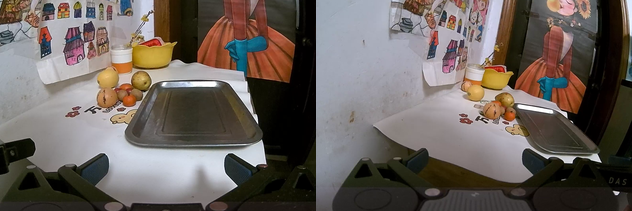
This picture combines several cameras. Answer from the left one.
Please report the distance between the lens and the white-and-orange cup at (121, 59). Reply in plain English. -> Approximately 60.5 cm.
Looking at the tan scarred round fruit at (106, 97), how wide is it? Reply in plain English. -> I'd say 4.4 cm.
What's the distance from my viewpoint to the yellow bowl at (152, 54)? Reply in plain English. -> Close to 65.0 cm.
